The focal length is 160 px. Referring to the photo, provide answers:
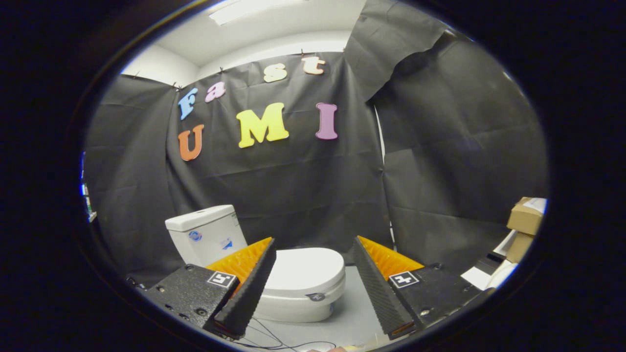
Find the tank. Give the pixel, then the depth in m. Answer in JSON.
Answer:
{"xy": [205, 234], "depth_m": 0.434}

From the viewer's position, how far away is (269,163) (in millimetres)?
1101

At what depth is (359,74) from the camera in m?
0.91

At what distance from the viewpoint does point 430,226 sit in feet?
1.88

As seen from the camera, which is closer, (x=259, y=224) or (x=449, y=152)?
(x=449, y=152)

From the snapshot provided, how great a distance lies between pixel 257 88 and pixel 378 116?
101.5 centimetres

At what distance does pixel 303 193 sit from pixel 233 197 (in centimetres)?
57.3

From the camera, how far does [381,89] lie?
77.4cm

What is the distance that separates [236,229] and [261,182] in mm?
521

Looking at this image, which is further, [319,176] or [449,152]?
[319,176]

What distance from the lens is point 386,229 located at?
106.1cm

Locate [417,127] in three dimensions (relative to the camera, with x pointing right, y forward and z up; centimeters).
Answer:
(47.7, 60.4, 27.7)

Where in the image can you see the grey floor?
(352, 313)

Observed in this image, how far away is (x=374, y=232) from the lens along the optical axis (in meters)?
1.10

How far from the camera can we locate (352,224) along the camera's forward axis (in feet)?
3.76

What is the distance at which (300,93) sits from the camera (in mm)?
1027

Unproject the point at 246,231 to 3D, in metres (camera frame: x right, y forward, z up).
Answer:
(-0.595, 1.161, -0.512)

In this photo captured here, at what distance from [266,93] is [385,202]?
133.4 centimetres
